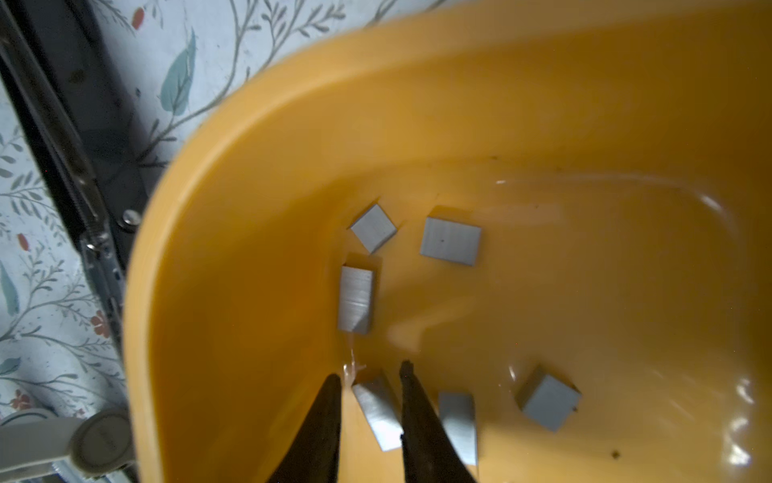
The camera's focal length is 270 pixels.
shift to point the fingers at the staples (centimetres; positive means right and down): (+0.4, +1.7)
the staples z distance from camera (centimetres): 10.5
